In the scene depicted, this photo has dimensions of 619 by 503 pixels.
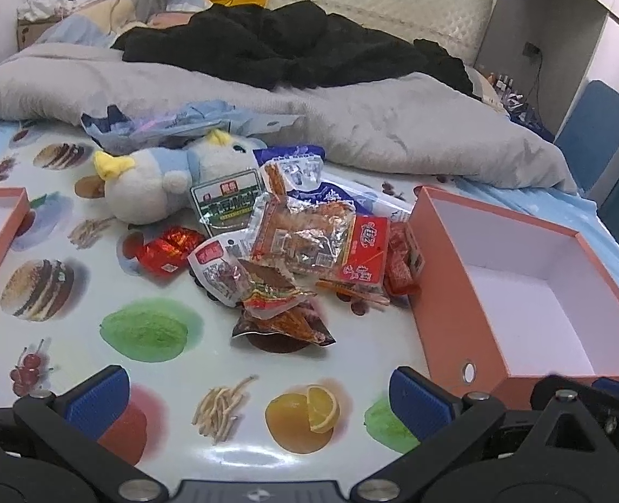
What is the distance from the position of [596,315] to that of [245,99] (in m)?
0.707

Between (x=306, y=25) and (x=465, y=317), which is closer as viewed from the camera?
(x=465, y=317)

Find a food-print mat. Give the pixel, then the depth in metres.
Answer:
(153, 369), 0.360 metres

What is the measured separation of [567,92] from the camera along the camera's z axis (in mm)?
1720

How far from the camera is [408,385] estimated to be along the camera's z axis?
0.127m

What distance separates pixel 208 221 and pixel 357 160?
35.8 cm

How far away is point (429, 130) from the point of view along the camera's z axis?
0.813 meters

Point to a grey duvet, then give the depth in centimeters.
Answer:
(315, 110), 71.5 centimeters

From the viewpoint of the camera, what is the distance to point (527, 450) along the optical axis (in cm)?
6.7

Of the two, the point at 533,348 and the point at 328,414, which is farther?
the point at 533,348

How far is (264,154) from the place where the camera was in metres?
0.563

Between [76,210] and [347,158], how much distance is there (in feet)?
1.560

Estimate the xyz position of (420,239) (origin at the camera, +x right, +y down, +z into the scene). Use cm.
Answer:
(14.9, -1.7, 52.8)

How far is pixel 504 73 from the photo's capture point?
6.592 ft

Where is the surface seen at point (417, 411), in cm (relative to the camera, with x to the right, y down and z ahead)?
(3.5, 4.9, 11.8)

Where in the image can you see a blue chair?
[597,126]

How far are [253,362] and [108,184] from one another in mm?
284

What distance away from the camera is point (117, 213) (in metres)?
0.470

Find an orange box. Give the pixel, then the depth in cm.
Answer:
(537,293), 63.1 cm

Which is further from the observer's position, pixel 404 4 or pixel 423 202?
pixel 404 4

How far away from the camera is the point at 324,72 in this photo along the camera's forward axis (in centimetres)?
85.6
